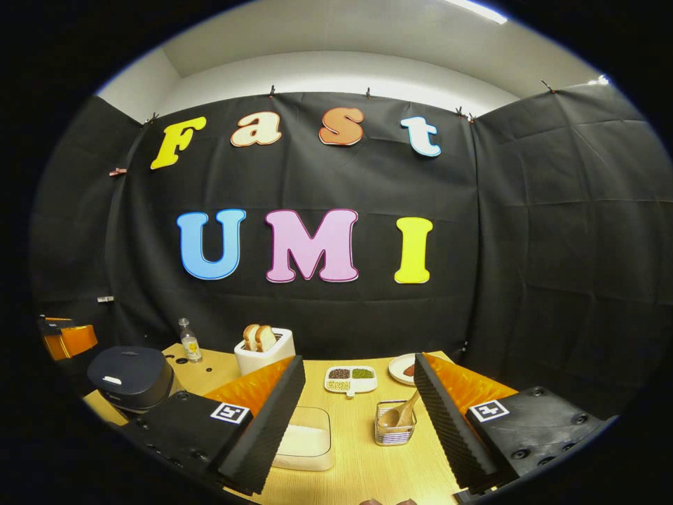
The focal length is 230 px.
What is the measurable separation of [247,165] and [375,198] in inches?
22.39

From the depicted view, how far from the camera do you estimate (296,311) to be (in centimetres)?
84.9

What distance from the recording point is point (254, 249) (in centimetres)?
83.7

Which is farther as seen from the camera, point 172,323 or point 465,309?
point 465,309

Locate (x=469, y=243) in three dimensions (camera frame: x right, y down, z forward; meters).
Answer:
(0.639, -0.056, 0.954)

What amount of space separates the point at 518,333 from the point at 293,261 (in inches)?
40.18

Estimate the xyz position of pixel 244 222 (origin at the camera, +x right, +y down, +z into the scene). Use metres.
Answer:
(-0.366, -0.134, 0.832)

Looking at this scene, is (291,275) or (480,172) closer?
(291,275)

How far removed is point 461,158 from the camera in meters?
1.006

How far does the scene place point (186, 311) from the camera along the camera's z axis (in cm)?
78.0

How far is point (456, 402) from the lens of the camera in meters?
0.068

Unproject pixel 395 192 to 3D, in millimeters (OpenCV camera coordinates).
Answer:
(250, -298, 926)

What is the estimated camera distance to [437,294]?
3.020 feet

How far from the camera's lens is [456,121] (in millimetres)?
1035

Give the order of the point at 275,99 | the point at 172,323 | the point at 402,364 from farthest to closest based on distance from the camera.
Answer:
the point at 275,99 > the point at 172,323 > the point at 402,364

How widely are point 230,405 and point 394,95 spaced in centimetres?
154.9

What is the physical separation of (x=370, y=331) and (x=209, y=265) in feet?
2.392

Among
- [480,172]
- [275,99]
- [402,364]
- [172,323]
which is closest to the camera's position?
[402,364]

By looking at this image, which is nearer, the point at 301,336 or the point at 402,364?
the point at 402,364

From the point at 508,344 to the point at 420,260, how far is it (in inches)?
24.32

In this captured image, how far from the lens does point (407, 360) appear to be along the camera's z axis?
0.685 meters

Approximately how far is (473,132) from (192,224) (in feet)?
5.325

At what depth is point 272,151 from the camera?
0.854 meters
